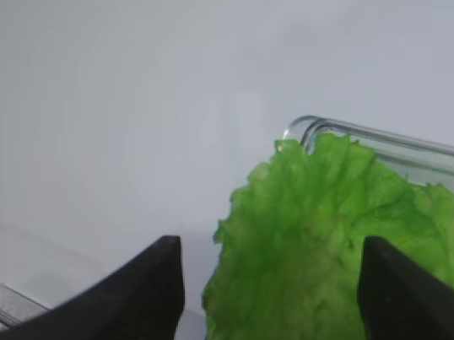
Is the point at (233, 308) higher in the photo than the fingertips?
No.

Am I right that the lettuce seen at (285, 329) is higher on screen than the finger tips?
No.

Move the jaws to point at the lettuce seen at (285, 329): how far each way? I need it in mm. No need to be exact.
It needs 5 mm right and 36 mm down.

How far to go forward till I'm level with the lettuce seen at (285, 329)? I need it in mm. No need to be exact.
The lettuce seen at (285, 329): 14 mm.

